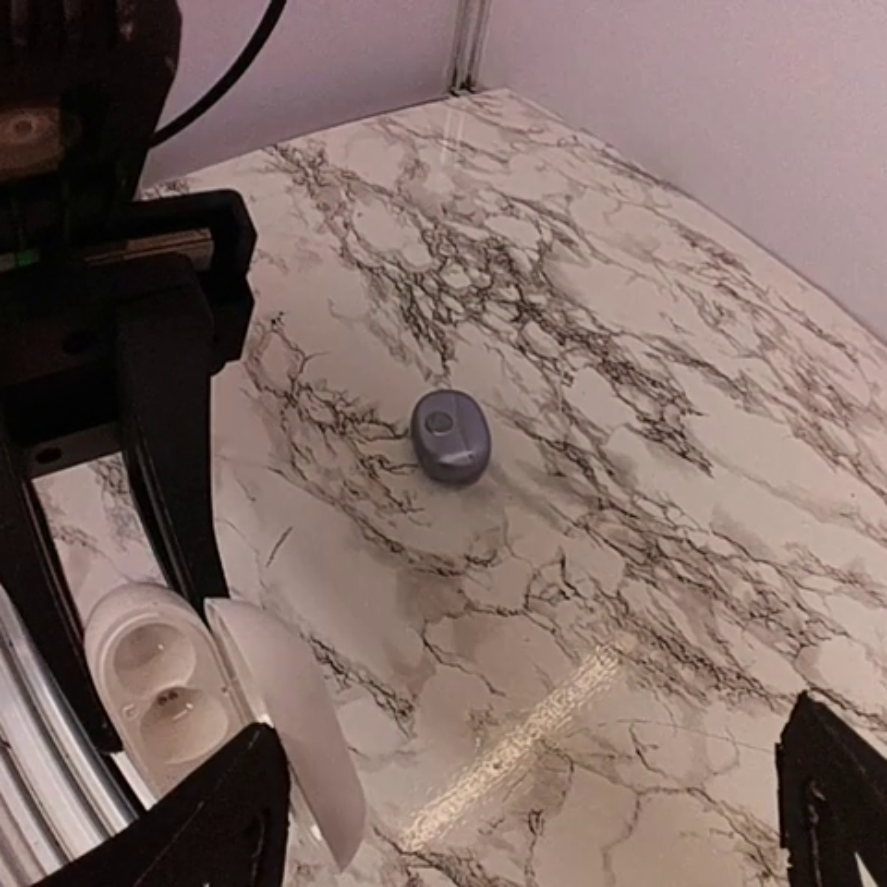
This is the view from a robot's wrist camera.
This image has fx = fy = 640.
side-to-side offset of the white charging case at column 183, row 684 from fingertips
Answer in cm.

5.8 cm left.

